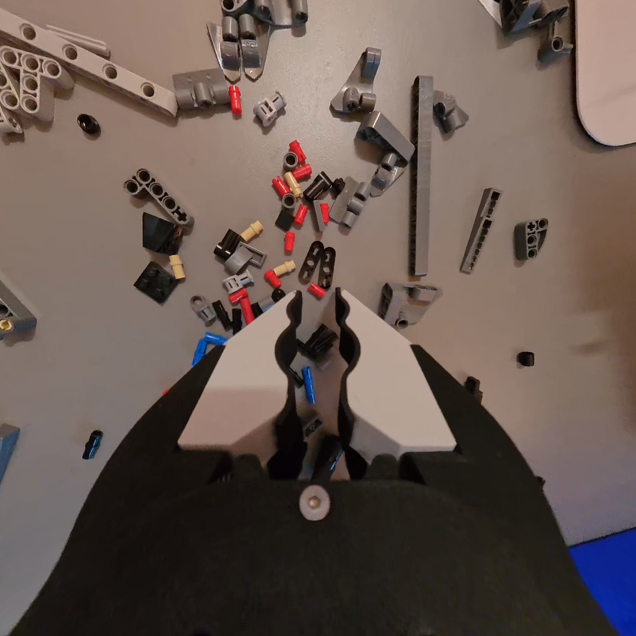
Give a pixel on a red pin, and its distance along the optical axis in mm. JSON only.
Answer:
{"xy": [316, 289], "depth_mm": 154}

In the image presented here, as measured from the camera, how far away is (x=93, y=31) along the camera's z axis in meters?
0.122

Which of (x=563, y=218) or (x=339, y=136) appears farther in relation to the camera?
(x=563, y=218)

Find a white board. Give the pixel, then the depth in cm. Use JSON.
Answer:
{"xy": [606, 69], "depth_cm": 15.2}

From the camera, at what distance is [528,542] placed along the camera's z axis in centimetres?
4.8

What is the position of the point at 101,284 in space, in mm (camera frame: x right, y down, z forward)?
(-115, -18, 141)

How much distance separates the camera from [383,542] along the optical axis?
0.045 m

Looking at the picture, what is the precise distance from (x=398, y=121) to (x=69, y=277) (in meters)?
0.194

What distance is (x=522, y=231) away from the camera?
0.526 ft

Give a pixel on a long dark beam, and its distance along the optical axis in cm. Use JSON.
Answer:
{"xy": [423, 176], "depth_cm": 14.6}

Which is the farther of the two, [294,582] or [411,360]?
[411,360]

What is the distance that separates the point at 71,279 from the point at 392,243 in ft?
0.575

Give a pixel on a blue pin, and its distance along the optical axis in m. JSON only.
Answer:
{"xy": [309, 385], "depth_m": 0.161}

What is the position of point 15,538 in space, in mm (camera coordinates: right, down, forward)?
(-180, 131, 158)

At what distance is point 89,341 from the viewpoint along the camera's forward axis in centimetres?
14.5

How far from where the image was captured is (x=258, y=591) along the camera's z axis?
0.040 meters

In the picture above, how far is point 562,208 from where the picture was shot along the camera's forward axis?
168mm

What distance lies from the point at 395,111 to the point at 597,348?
8.32 inches

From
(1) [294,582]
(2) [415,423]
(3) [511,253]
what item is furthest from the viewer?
(3) [511,253]

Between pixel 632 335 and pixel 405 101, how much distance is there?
0.742 feet

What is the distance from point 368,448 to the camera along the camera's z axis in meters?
0.070
